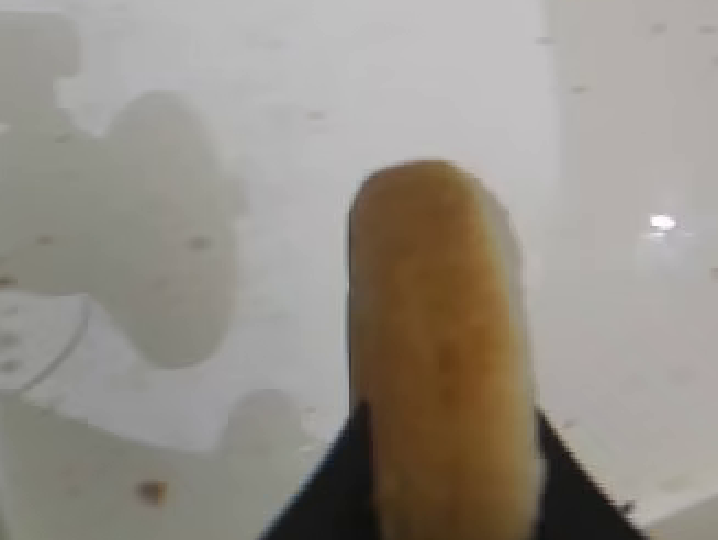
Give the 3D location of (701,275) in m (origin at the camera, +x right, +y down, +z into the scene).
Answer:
(0.096, 0.002, 0.296)

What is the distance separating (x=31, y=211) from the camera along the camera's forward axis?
239mm

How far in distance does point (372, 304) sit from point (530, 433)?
1.8cm

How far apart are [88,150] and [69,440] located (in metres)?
0.066

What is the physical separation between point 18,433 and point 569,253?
0.463 ft

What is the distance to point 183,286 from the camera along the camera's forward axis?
25.2cm

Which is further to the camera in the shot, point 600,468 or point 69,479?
point 600,468

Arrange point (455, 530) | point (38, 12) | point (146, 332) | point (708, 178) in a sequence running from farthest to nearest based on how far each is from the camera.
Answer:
point (708, 178), point (146, 332), point (38, 12), point (455, 530)

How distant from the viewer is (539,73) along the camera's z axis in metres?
0.268

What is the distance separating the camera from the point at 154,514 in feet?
0.857

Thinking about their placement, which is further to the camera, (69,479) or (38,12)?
(69,479)

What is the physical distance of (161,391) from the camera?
25.6 cm

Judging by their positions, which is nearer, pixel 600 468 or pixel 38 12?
pixel 38 12

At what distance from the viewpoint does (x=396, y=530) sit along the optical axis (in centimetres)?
8.9

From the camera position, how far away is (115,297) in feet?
0.815

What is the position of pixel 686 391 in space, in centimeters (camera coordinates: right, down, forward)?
(9.3, 3.5, 30.2)

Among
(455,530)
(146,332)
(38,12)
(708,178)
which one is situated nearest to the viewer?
(455,530)

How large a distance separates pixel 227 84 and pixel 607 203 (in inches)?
4.14

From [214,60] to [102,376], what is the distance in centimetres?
7.6

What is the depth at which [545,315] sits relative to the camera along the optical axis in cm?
28.3

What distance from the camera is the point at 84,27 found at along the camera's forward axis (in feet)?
0.771

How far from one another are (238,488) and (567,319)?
3.76 inches

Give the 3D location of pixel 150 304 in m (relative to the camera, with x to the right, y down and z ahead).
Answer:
(-0.047, 0.008, 0.251)
